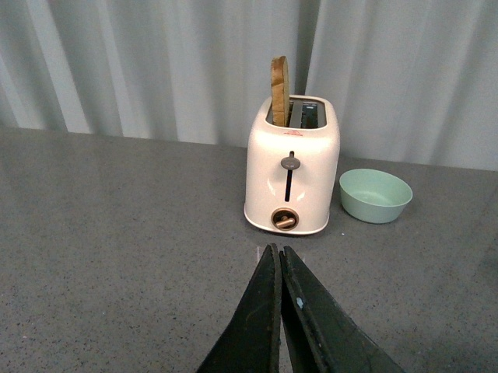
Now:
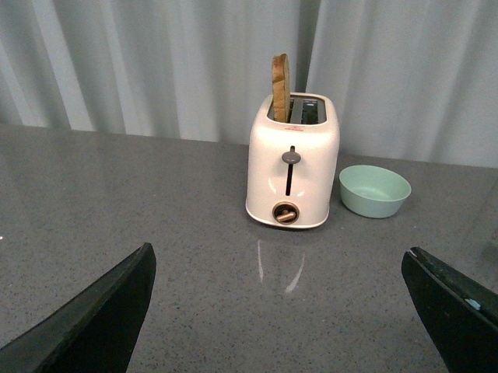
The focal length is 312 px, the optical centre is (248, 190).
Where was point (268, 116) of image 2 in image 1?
[266, 119]
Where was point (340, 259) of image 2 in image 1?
[340, 267]
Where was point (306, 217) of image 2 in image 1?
[305, 223]
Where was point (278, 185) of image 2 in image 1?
[278, 191]
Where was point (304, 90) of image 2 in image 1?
[304, 92]
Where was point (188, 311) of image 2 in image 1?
[185, 322]
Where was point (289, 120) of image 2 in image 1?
[288, 124]
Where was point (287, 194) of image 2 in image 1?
[286, 200]
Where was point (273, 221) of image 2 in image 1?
[272, 228]
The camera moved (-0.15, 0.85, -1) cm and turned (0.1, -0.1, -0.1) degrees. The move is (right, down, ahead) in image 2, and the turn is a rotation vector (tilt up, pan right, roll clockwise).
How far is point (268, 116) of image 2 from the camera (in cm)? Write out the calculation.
Same point in image 1: (266, 119)
Lens distortion: small
With the camera's turn undone = (266, 119) rotated by (-0.1, 0.1, 0.1) degrees = (267, 120)
Shift in y = 120 - 116 = 4 px, too small to triangulate
Estimated depth ≈ 46.2 cm
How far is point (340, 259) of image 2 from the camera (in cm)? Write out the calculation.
Same point in image 1: (340, 267)
Lens distortion: small
With the camera's turn undone = (340, 267) rotated by (-0.1, 0.1, 0.1) degrees = (340, 268)
Shift in y = 268 - 259 = 9 px, too small to triangulate
Estimated depth ≈ 43.5 cm
